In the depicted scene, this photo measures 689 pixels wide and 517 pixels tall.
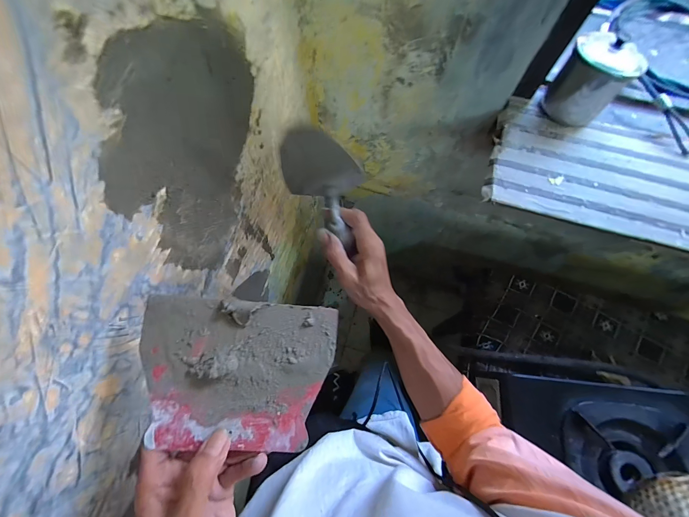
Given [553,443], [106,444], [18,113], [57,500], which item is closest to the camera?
[18,113]

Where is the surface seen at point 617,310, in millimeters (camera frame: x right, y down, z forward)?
(641, 124, 693)

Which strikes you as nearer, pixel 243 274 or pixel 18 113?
pixel 18 113

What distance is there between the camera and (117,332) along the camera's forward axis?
0.971 feet

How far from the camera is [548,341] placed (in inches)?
26.63

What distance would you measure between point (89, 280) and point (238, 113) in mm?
269

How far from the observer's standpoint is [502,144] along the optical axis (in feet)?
1.725

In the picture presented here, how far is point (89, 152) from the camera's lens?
0.223 metres

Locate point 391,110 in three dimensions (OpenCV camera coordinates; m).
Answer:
(0.099, -0.310, 0.619)

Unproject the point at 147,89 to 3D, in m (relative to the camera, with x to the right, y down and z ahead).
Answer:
(-0.171, -0.147, 0.256)

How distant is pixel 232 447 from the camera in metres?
0.265

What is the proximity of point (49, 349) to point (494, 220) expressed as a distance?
962 mm

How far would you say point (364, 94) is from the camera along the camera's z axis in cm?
60.9

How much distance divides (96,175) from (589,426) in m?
0.748

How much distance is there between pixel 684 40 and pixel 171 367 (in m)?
1.048

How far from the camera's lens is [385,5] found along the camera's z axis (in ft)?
1.470

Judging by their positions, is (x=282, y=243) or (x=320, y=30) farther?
(x=282, y=243)

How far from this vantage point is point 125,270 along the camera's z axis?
28.7cm

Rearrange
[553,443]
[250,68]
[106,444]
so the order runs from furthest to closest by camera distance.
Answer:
[553,443], [250,68], [106,444]

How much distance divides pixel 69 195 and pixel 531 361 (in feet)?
2.528

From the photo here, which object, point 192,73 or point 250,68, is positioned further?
point 250,68

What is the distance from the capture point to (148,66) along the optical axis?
251 mm

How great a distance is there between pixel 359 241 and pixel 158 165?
23.3 centimetres
